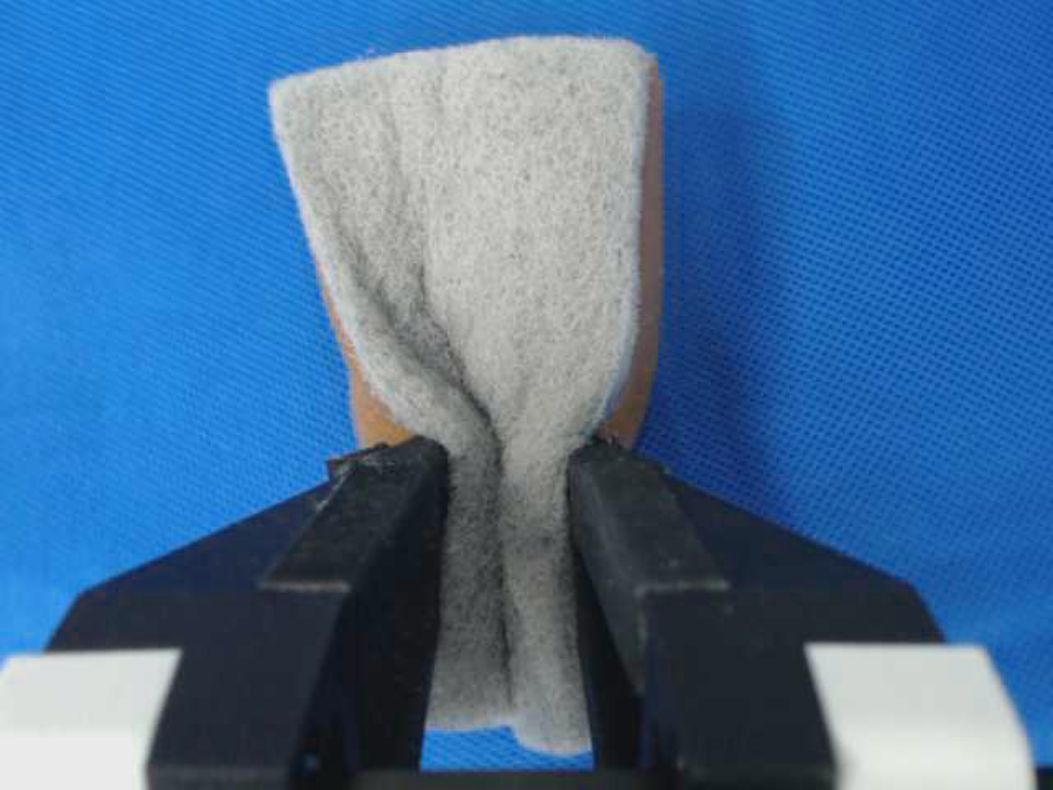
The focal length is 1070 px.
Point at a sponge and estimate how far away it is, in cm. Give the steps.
Position in the image: (477, 246)
Opposite edges: (458, 46), (553, 753)
Size in pixels = √((553 - 458)² + (753 - 46)²) = 713 px
Real size ≈ 10.5 cm
Distance from the camera = focal length × real size / size in pixels = 1070 × 10.5 / 713 = 15.8 cm
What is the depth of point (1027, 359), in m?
0.175
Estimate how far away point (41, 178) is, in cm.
19.1
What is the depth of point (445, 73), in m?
0.155
